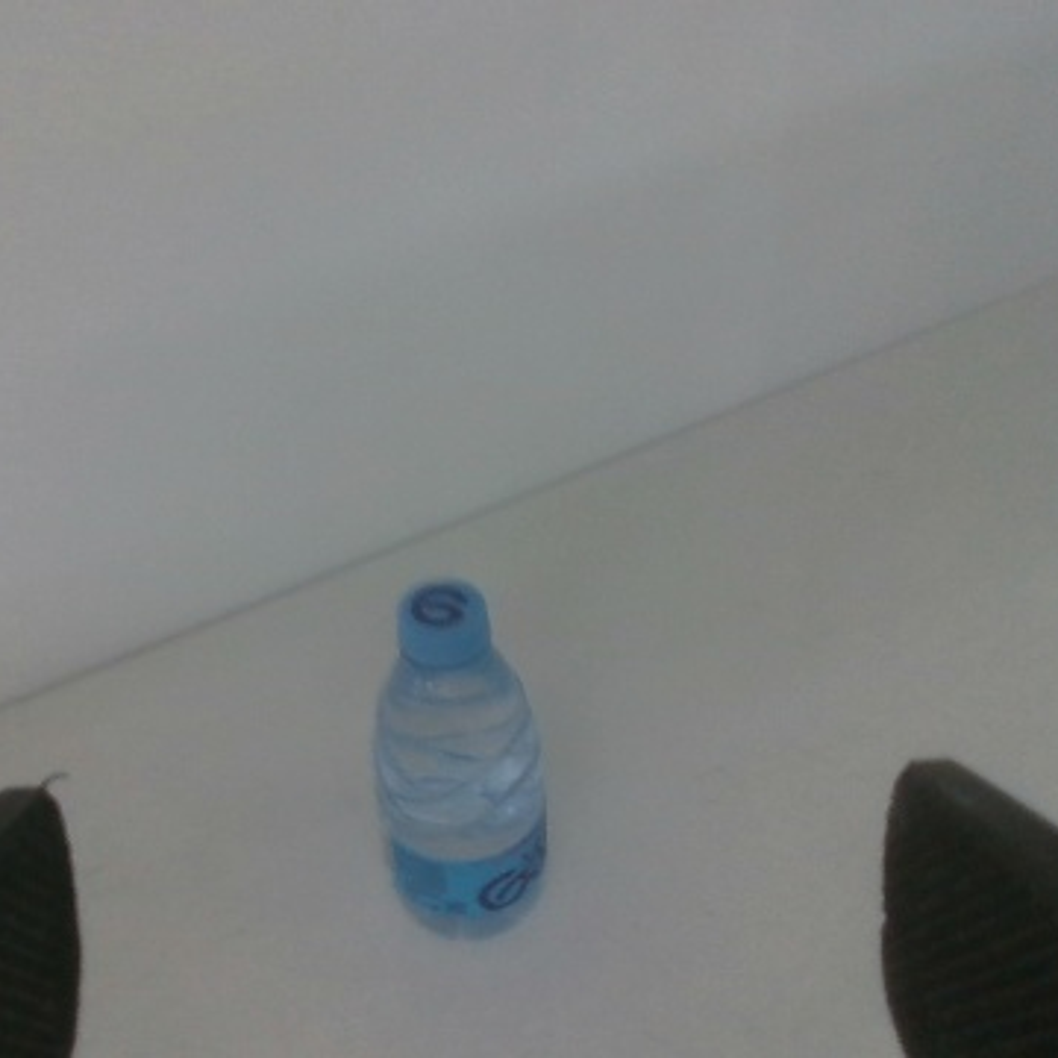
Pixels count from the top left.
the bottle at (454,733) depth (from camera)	46.3 cm
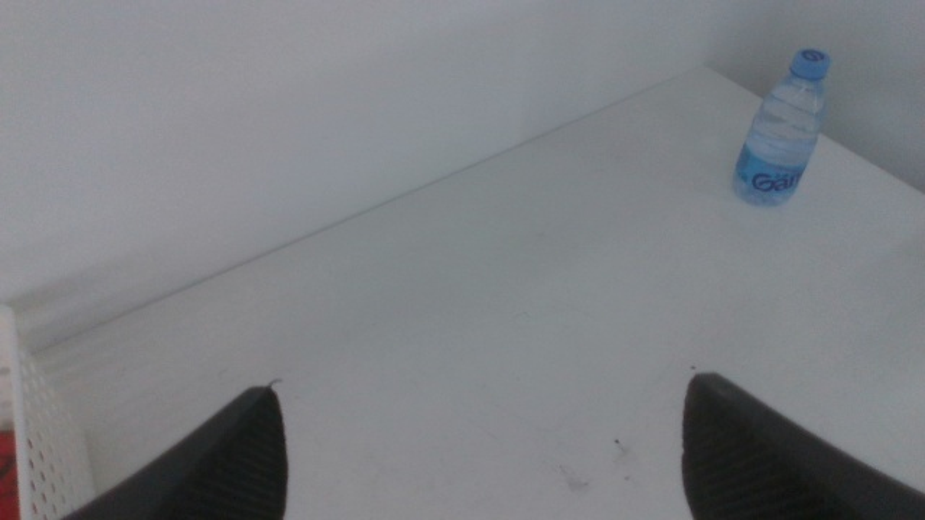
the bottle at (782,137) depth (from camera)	63.3 cm
